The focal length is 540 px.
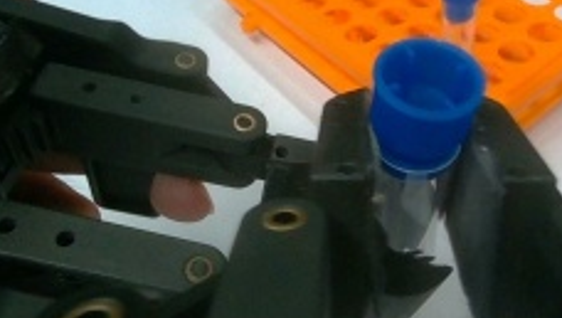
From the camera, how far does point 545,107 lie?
10.33 inches

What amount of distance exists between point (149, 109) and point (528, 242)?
81 mm

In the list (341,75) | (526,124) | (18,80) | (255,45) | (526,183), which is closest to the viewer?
(526,183)

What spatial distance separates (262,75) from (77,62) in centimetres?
22.6

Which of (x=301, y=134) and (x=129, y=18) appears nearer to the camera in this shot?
(x=301, y=134)

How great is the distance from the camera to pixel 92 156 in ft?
0.425

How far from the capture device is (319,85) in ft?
1.085

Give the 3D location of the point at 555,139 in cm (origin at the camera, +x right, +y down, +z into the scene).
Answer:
(14.6, -1.0, 26.7)

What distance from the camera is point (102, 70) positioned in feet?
0.420

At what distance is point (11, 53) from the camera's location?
119mm

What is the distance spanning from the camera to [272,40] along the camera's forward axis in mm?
353

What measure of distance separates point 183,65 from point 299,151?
0.111 feet

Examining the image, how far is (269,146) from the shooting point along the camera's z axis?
0.124 m

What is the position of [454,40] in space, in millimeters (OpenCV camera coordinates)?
(71, -48, 208)

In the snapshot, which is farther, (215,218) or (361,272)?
(215,218)

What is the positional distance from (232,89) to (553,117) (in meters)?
0.193

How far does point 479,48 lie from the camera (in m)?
0.254

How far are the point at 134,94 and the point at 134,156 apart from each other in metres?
0.014

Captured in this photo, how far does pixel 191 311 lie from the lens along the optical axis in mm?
65

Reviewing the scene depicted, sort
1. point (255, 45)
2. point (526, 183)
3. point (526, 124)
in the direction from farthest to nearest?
point (255, 45)
point (526, 124)
point (526, 183)

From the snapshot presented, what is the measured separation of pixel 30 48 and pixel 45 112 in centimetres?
1.5

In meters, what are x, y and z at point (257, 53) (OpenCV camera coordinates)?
(-0.015, -0.072, 0.365)
